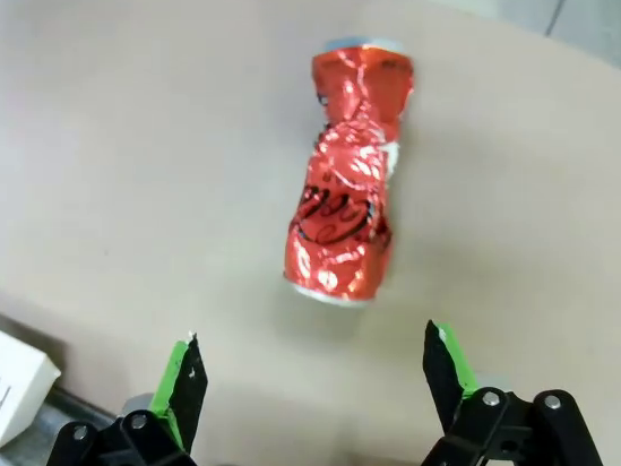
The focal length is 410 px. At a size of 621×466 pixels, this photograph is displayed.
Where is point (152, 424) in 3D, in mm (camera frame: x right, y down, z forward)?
(-39, 48, 90)

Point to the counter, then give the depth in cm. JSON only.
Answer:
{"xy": [103, 135], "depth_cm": 26.5}

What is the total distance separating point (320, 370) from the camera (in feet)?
0.827

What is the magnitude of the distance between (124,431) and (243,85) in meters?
0.210

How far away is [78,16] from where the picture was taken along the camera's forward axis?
261 mm

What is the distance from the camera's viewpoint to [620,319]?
0.699 feet

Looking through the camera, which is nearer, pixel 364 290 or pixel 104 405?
pixel 364 290

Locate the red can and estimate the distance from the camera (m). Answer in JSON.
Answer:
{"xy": [347, 222], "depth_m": 0.195}

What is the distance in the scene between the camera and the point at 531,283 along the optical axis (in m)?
0.224

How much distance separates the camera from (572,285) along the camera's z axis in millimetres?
218

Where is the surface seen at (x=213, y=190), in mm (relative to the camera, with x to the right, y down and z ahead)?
(-61, -27, 253)

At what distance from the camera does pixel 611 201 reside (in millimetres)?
209

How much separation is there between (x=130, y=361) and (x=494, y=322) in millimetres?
254

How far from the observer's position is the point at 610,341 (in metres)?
0.216

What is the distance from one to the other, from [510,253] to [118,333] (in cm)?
27.3

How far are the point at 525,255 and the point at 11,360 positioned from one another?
0.371 metres

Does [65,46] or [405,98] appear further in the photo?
[65,46]

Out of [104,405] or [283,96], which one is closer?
[283,96]

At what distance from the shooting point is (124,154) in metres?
0.263
